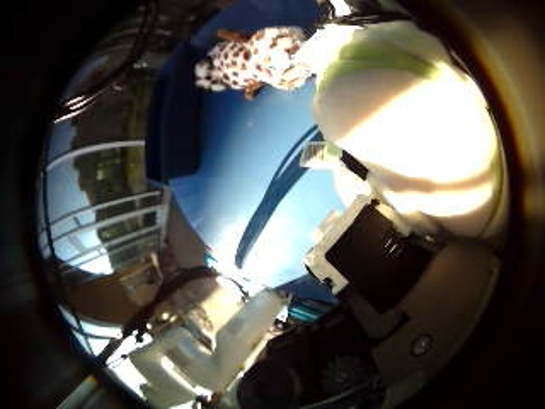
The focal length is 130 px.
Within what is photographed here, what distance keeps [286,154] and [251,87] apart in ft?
0.403

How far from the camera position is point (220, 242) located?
1.060 ft

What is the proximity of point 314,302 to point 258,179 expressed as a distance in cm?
32.5

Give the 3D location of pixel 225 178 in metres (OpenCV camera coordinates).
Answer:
(-0.093, -0.048, 0.254)

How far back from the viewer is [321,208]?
175 millimetres

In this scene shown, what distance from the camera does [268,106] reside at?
0.573 feet

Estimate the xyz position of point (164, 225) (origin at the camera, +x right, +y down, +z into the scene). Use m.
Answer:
(-2.791, 0.635, 2.747)

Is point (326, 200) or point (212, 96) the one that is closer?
point (326, 200)

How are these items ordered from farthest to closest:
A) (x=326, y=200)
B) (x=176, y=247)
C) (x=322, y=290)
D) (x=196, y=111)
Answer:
1. (x=176, y=247)
2. (x=196, y=111)
3. (x=322, y=290)
4. (x=326, y=200)

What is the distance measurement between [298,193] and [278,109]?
5.12 inches

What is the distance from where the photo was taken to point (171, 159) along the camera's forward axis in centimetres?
22.1

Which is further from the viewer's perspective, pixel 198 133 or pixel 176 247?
pixel 176 247

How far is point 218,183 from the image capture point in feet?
0.884

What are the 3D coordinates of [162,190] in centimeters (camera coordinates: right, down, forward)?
(-199.6, -21.2, 193.7)

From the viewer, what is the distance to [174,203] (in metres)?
2.102

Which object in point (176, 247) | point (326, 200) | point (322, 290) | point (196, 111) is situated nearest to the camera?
point (326, 200)

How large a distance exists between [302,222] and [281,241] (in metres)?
0.055

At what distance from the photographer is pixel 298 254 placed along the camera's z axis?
0.693 ft

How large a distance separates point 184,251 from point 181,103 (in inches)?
120.31

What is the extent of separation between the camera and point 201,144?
0.890ft

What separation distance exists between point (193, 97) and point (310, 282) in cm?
47.2

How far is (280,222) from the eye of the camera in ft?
0.705

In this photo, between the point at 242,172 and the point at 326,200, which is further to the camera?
the point at 242,172
